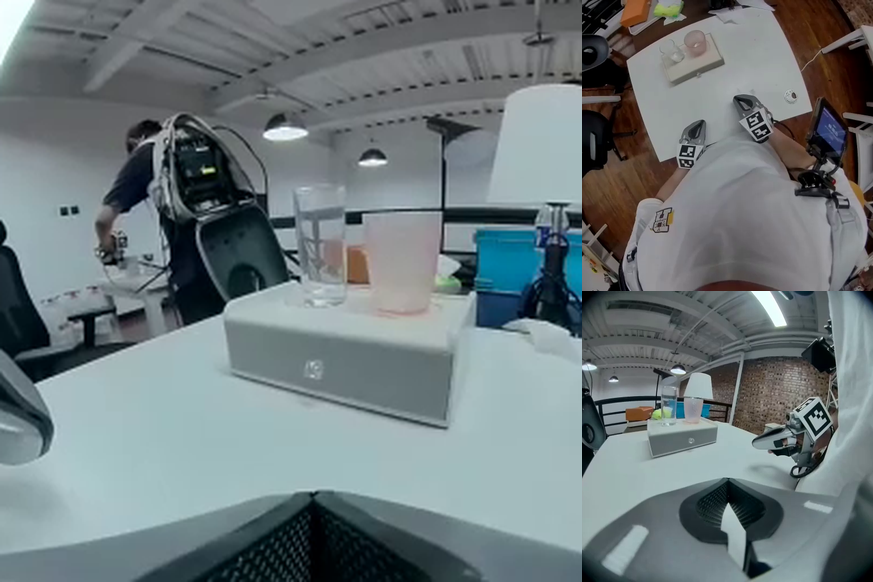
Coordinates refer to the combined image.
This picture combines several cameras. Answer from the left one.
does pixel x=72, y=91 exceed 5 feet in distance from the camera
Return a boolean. true
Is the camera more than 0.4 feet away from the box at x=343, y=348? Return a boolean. true
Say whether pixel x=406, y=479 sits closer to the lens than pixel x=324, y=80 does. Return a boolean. true
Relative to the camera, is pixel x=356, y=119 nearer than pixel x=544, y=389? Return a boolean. false
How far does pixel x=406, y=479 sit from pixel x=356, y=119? 19.1 feet
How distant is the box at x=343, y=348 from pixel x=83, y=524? 0.8 feet
